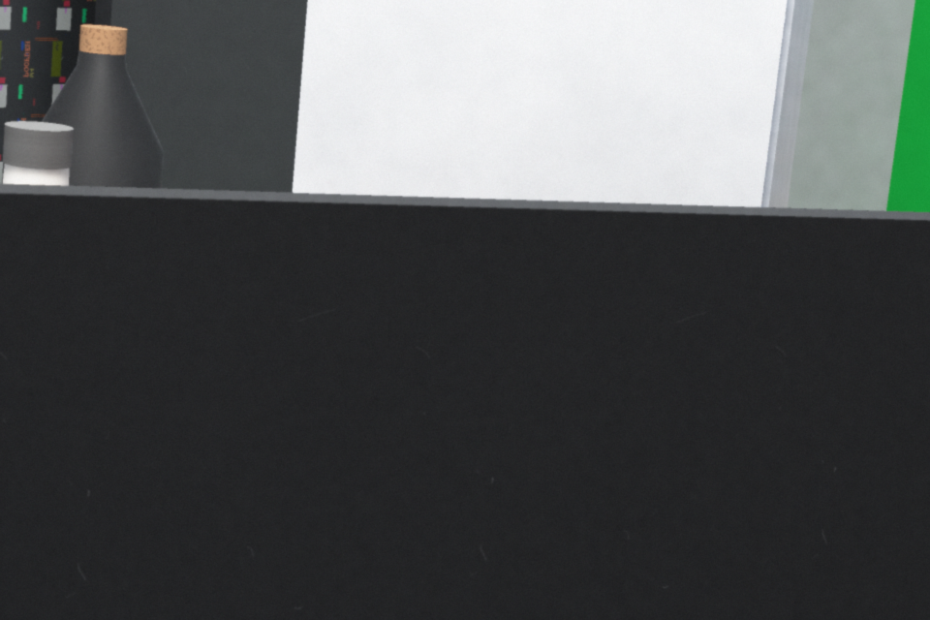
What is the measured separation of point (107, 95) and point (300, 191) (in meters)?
0.320

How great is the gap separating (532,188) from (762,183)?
11.4 centimetres

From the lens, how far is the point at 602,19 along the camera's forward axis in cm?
101.3

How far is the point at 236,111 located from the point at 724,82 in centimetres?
360.8

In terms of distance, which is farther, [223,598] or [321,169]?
[321,169]

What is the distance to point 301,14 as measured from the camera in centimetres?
455.6

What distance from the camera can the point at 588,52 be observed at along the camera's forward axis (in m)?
1.017

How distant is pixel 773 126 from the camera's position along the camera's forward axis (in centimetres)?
101.0

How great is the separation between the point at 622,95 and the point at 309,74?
15.9cm

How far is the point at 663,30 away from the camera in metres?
1.008

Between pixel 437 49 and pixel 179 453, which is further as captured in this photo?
pixel 437 49

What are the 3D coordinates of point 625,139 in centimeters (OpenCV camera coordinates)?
(7.9, -8.4, 102.1)

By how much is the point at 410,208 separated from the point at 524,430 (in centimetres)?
9.9

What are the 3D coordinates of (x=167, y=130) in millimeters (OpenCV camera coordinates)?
(-645, -389, 4490)

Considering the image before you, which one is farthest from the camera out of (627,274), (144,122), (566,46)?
(144,122)

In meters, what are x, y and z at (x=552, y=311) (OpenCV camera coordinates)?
(0.033, 0.001, 0.770)

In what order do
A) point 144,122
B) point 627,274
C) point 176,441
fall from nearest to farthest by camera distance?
point 176,441
point 627,274
point 144,122

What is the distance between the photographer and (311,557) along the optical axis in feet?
2.465

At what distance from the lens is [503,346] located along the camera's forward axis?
2.508 ft

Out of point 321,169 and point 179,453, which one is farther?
point 321,169

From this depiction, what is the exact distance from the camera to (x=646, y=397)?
79.5 cm

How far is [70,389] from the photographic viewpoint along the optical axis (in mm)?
701

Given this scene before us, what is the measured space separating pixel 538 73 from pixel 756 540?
0.970 ft
